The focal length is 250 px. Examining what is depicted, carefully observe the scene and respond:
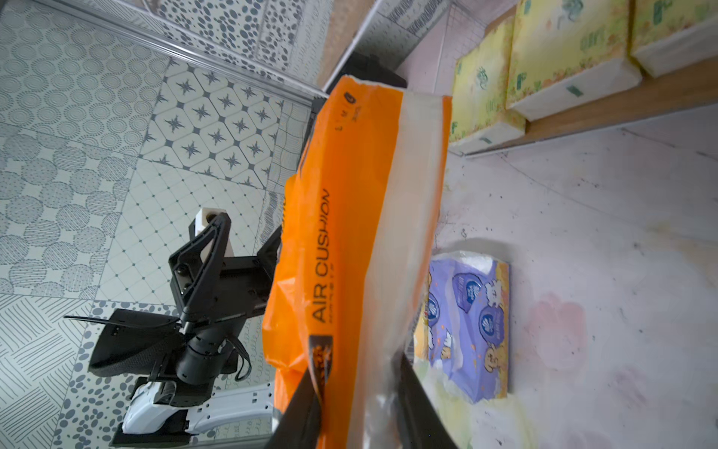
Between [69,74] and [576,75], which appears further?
[69,74]

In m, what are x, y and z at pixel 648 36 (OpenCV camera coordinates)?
(0.207, -0.120, 0.177)

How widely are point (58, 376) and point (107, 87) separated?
2.236 feet

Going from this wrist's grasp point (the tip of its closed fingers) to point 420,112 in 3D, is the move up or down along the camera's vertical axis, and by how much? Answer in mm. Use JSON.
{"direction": "up", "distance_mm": 85}

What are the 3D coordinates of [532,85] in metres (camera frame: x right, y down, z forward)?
(0.174, -0.123, 0.247)

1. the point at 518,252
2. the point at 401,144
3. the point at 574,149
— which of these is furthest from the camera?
the point at 518,252

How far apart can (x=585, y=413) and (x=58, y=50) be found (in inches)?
47.16

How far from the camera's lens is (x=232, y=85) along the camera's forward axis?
0.823 m

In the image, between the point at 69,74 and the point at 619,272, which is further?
the point at 69,74

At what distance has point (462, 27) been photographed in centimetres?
46.3

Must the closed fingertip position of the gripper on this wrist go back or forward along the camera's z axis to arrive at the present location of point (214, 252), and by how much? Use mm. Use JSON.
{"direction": "forward", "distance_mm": 129}

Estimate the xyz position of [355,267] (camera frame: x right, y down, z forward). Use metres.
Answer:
(0.000, 0.013, 0.075)

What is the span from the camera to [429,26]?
1.952 feet

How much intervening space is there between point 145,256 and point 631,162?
36.65 inches

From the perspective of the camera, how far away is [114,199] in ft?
2.152

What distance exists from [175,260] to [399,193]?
0.851 ft

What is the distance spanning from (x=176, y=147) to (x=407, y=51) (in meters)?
0.700

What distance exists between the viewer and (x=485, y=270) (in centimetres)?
29.8

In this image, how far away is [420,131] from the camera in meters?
0.084

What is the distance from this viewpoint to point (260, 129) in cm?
84.4

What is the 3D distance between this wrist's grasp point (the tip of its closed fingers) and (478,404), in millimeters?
303

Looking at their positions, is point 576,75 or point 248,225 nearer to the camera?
point 576,75

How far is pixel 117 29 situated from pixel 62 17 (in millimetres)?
117

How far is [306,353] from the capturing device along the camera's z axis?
70 millimetres

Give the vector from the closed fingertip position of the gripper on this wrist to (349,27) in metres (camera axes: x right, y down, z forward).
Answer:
(-0.005, -0.189, 0.099)

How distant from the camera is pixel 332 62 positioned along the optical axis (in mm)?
240

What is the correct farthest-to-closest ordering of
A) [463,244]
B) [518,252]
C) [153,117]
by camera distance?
[153,117]
[463,244]
[518,252]
